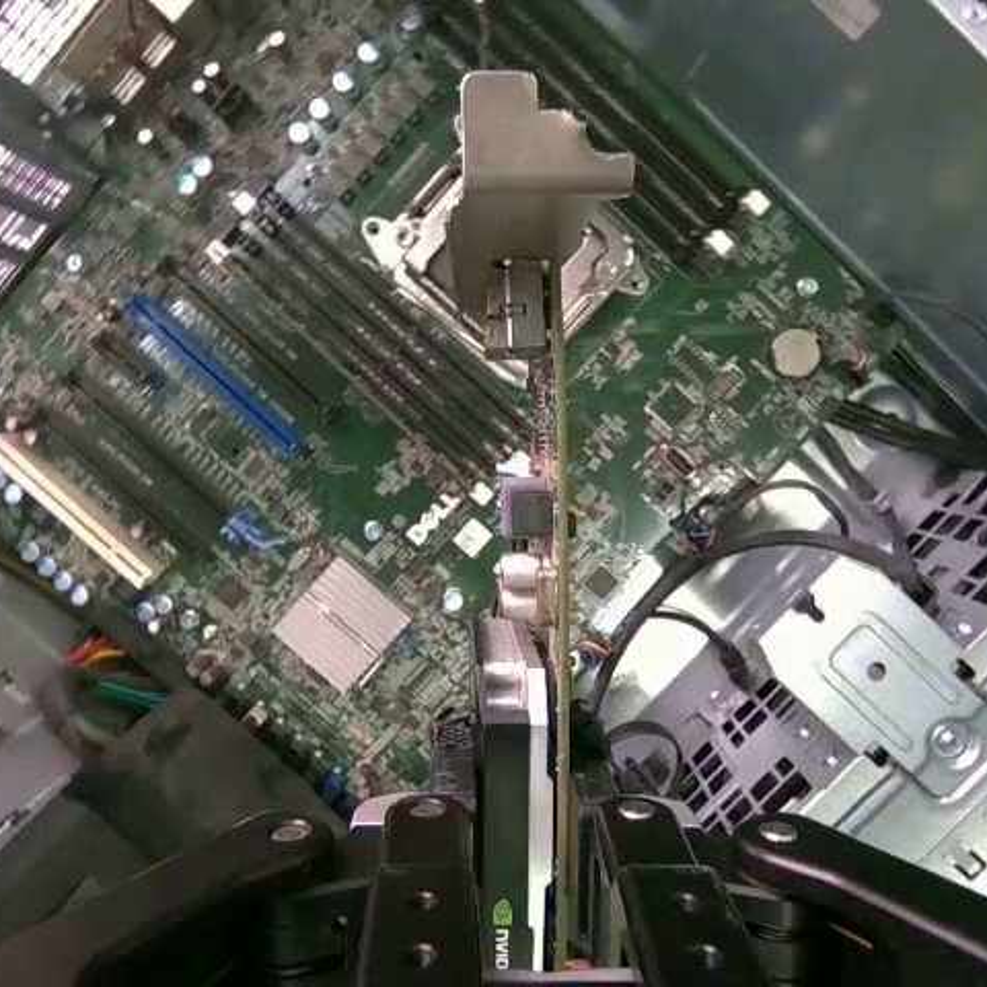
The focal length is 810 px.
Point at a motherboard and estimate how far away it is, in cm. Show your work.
Location: (235, 420)
Opposite edges: (128, 106), (626, 603)
Size in pixels = √((626 − 128)² + (603 − 106)²) = 704 px
True size ≈ 28.6 cm
Distance from the camera = focal length × true size / size in pixels = 810 × 28.6 / 704 = 32.9 cm
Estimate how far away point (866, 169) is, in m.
0.267
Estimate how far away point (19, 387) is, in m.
0.338
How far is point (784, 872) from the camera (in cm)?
9.4
